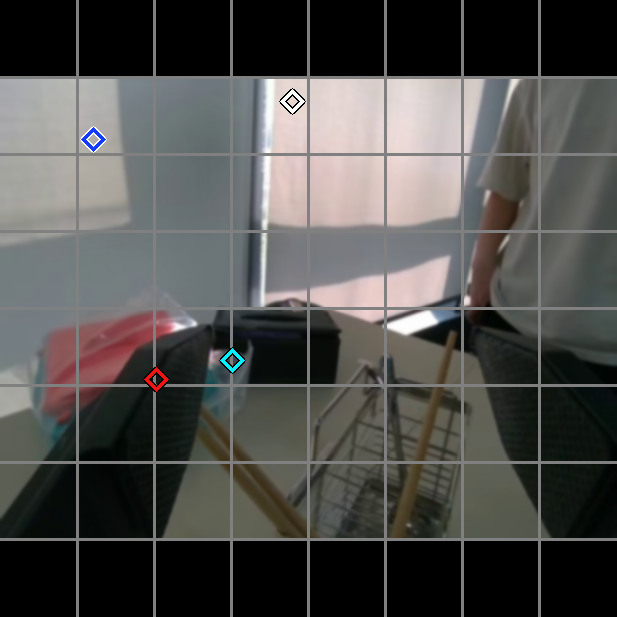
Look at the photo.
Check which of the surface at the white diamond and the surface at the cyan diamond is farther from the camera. The surface at the white diamond lies farther out.
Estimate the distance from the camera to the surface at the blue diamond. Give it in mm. Close to 661 mm.
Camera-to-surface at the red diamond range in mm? Close to 68 mm.
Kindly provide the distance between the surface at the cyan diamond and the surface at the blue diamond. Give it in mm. That's roughly 489 mm.
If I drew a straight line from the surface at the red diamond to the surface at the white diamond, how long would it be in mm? roughly 1035 mm
